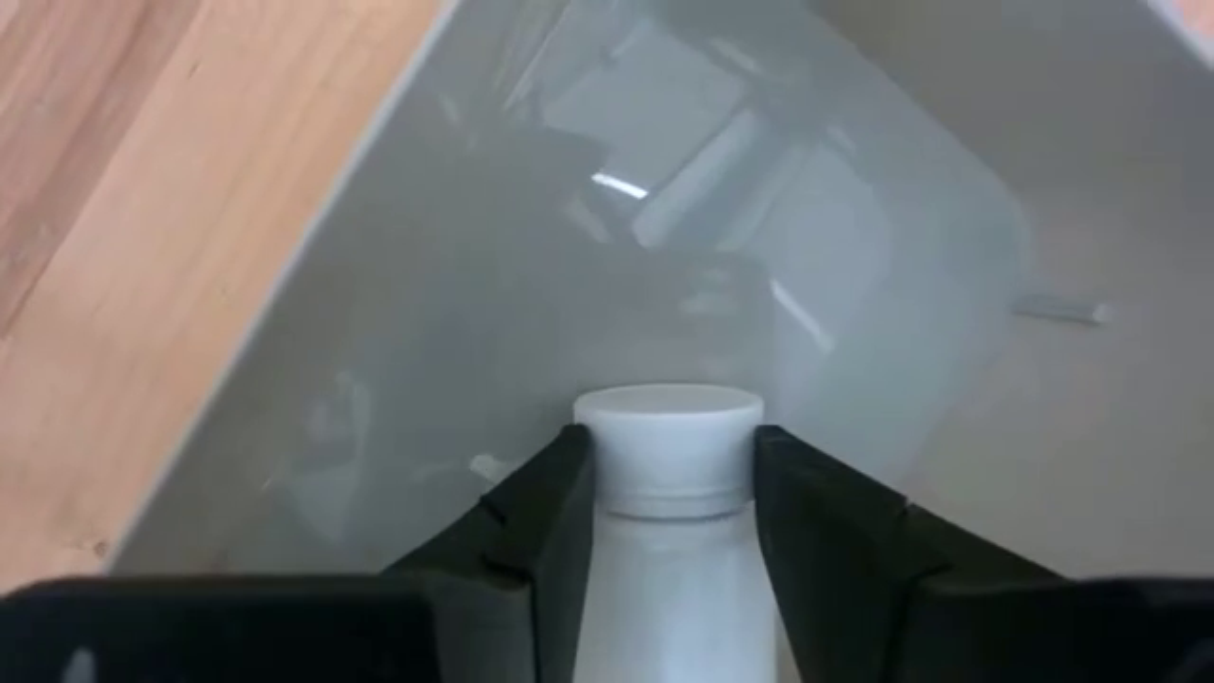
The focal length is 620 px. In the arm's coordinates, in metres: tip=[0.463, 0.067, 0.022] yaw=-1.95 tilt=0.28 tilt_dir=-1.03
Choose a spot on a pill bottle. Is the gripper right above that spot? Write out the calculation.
Pill bottle: at (668, 456)
Where the gripper would land: (669, 447)
Offset right in the image ≈ -0.003 m
Offset up in the image ≈ 0.003 m
Image right, in the arm's axes = (cos(yaw), sin(yaw)) = (cos(-1.95), sin(-1.95)) = (-0.370, -0.929)
Image up, in the arm's axes = (-sin(yaw), cos(yaw)) = (0.929, -0.370)
Move = offset right * image right + offset up * image up = -0.003 * (-0.370, -0.929) + 0.003 * (0.929, -0.370) = (0.004, 0.002) m
New position = tip + move = (0.463, 0.067) + (0.004, 0.002) = (0.467, 0.069) m
Distance to move = sqrt(0.004^2 + 0.002^2) = 0.004 m
Lined up (within 0.02 m)? 0.004 < 0.02, so yes
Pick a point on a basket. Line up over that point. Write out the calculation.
Basket: at (380, 342)
Where the gripper would land: (669, 447)
Offset right in the image ≈ -0.053 m
Offset up in the image ≈ 0.017 m
Image right, in the arm's axes = (cos(yaw), sin(yaw)) = (cos(-1.95), sin(-1.95)) = (-0.370, -0.929)
Image up, in the arm's axes = (-sin(yaw), cos(yaw)) = (0.929, -0.370)
Move = offset right * image right + offset up * image up = -0.053 * (-0.370, -0.929) + 0.017 * (0.929, -0.370) = (0.035, 0.043) m
New position = tip + move = (0.463, 0.067) + (0.035, 0.043) = (0.498, 0.110) m
Distance to move = sqrt(0.035^2 + 0.043^2) = 0.055 m
Already lined up (within 0.02 m)? 0.055 >= 0.02, so no
